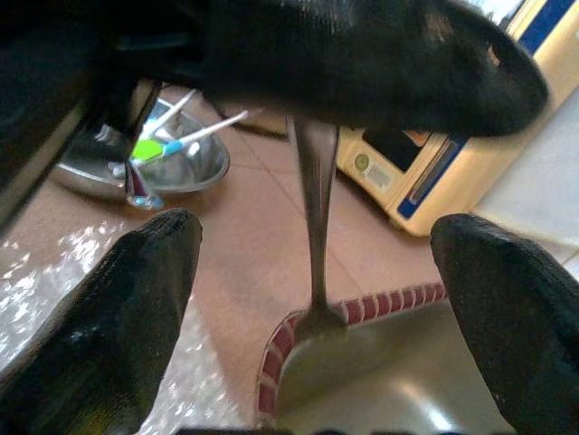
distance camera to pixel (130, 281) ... 63 mm
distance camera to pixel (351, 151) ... 430 mm
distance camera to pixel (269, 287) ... 249 mm
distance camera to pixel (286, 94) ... 61 mm
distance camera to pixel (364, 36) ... 60 mm
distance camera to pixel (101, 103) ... 63 mm
